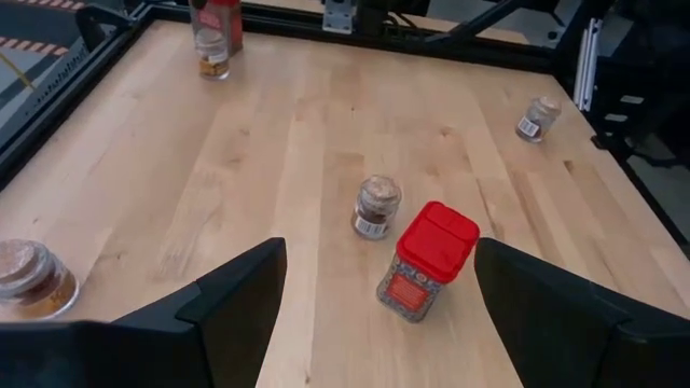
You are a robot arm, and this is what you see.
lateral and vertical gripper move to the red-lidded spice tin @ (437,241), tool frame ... Right 55 millimeters / down 63 millimeters.
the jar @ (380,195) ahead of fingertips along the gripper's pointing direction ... 197 millimeters.
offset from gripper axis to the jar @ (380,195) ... Right 18 millimeters / down 50 millimeters.
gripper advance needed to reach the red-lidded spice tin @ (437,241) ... 133 millimeters.
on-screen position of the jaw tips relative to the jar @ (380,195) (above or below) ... Below.
